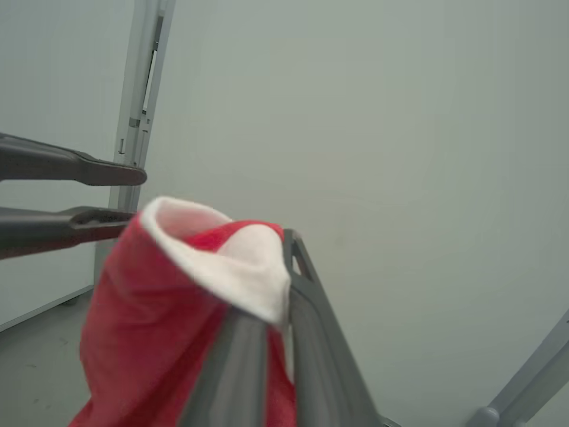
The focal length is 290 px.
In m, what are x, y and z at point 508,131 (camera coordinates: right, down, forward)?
(0.378, -0.138, 0.496)

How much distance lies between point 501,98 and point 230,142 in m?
0.52

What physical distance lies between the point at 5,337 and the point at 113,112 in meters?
0.57

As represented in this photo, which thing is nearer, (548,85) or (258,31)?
(548,85)

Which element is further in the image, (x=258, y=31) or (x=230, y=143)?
(x=230, y=143)

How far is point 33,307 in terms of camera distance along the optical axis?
1.928 feet

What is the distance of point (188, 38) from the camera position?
63.6 cm

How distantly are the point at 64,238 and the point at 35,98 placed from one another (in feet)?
1.59

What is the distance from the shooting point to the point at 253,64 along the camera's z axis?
1.980 ft

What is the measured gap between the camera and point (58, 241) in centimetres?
11.8

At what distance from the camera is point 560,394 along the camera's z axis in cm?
54.8

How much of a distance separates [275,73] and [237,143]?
6.71 inches

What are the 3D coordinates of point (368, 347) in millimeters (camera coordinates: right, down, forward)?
(188, 302, 660)

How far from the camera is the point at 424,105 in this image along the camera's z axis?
1.724 ft

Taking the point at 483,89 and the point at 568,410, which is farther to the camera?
the point at 568,410

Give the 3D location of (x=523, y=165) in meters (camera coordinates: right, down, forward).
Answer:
(0.407, -0.081, 0.502)

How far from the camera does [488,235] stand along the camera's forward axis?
54.2 cm

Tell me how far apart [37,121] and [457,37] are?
0.72 metres

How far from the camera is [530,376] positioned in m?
0.56

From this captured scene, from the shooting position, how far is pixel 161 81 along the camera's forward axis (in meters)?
0.69

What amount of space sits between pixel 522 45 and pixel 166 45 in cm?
69.7
